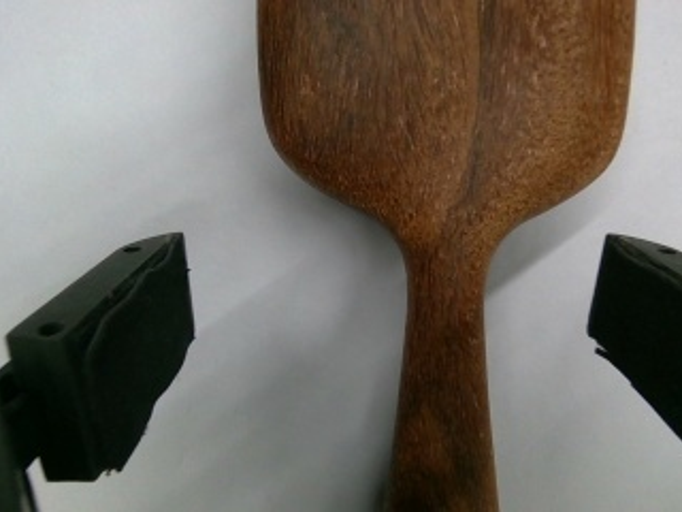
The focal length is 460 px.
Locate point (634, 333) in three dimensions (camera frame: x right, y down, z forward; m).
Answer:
(0.053, 0.014, 0.081)

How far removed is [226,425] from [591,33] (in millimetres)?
125

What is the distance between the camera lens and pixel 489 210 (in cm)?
9.4

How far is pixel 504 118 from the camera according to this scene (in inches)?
3.58

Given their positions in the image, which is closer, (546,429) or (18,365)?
(18,365)

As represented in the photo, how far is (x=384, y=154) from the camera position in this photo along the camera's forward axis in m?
0.09

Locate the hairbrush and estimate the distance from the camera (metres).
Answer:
(448,193), 0.093 metres

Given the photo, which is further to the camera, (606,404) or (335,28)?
(606,404)

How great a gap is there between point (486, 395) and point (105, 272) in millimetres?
81

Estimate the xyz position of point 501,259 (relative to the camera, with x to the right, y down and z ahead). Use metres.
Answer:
(0.045, 0.001, 0.128)

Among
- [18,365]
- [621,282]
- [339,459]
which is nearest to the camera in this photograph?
[18,365]

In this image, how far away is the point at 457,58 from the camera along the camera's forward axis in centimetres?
8.9

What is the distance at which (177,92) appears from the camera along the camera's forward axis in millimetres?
129

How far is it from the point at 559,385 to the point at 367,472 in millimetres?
58

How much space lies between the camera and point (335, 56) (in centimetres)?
9.2

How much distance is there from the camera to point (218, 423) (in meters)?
0.12

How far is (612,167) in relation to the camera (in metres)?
0.13
